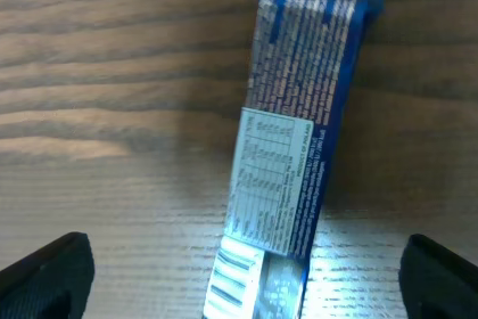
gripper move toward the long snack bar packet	Right: 2.2cm, up: 5.4cm, forward: 4.0cm
